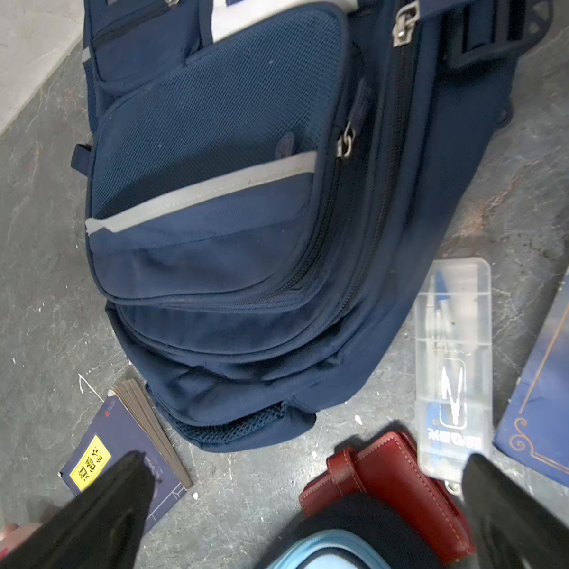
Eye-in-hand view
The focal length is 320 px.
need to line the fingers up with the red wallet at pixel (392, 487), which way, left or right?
right
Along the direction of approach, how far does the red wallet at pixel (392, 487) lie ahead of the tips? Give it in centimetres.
7.6 centimeters
